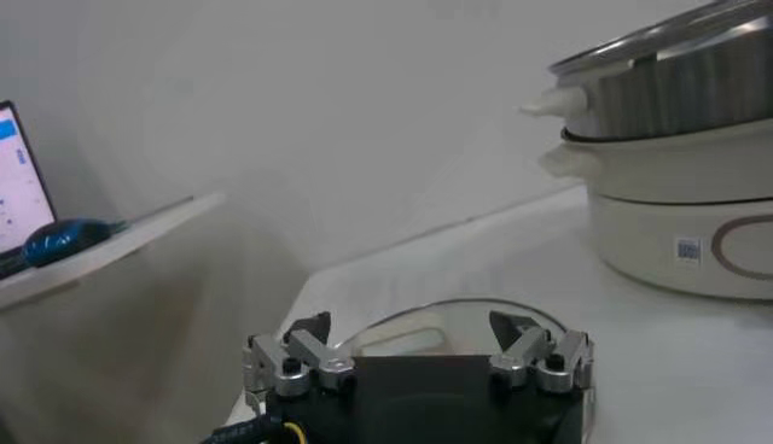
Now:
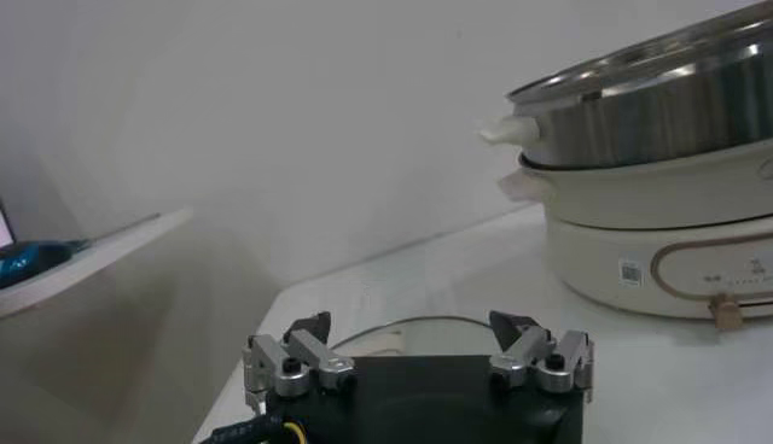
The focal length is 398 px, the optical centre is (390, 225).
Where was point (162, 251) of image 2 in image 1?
[196, 234]
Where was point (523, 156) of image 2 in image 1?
[566, 130]
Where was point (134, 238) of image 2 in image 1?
[170, 218]
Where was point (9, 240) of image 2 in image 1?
[51, 219]
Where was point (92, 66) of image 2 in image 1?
[128, 52]
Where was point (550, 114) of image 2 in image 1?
[598, 81]
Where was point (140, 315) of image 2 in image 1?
[176, 296]
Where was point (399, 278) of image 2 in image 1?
[430, 261]
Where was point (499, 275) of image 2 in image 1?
[536, 258]
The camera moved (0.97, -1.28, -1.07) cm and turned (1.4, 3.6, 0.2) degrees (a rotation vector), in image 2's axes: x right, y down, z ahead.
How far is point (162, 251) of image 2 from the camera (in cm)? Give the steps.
Same point in image 1: (196, 234)
Lens distortion: small
With the camera's turn undone = (196, 234) rotated by (-1.4, -3.6, -0.2) degrees = (164, 245)
Disparity in y = 245 - 251 = -6 px, too small to triangulate
Depth ~ 75.4 cm
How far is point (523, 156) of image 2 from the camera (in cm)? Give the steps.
Same point in image 1: (566, 130)
Lens distortion: small
With the camera's turn undone = (566, 130) rotated by (-1.4, -3.6, -0.2) degrees = (536, 142)
Disparity in y = 142 - 156 = -14 px
Pixels from centre = 142 - 225 = -83 px
Depth = (focal length * move down - pixels from centre * move ahead) / disparity = (398 * (-1.28) - (-83) * (-1.07)) / (-14) = (-509.44 - 88.81) / (-14) = -598.25 / (-14) = 42.7 cm
